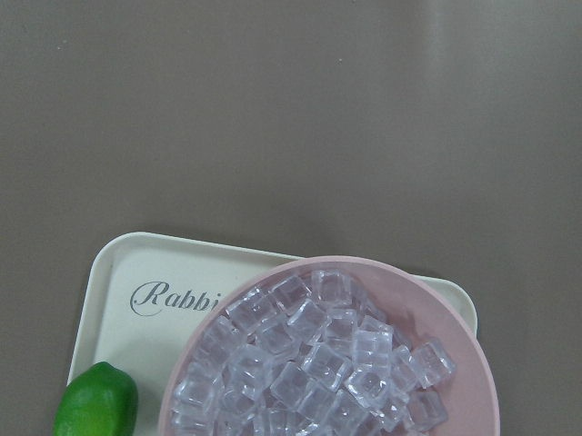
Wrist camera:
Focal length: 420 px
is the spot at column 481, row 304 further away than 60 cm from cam no
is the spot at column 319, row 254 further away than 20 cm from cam yes
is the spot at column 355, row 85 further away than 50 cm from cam no
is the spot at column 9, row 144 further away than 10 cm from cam yes
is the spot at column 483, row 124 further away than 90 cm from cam no
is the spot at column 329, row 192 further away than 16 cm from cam yes
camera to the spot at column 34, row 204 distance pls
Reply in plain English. I'd say 32.1 cm.
